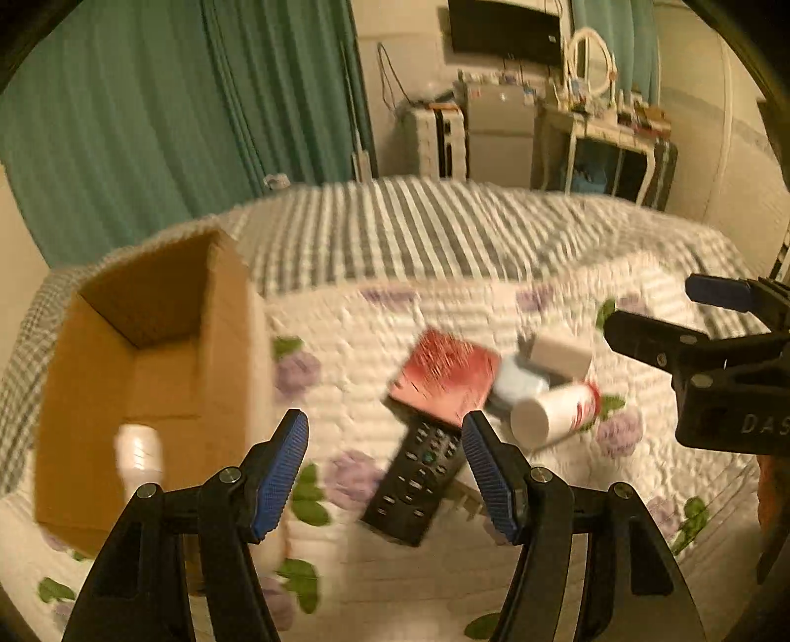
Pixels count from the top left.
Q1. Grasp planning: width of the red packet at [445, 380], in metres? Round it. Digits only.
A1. 0.07

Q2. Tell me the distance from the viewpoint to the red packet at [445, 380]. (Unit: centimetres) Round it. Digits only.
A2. 22

